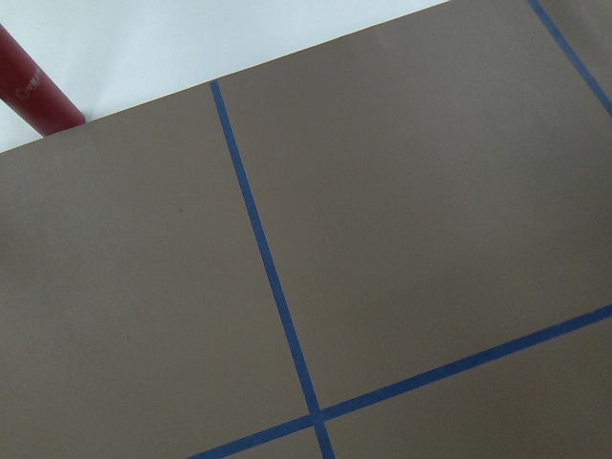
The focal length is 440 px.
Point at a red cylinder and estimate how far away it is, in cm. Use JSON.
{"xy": [34, 80], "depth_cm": 56.4}
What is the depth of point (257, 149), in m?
0.506
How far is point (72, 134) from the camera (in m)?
0.541
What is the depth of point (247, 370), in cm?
42.1
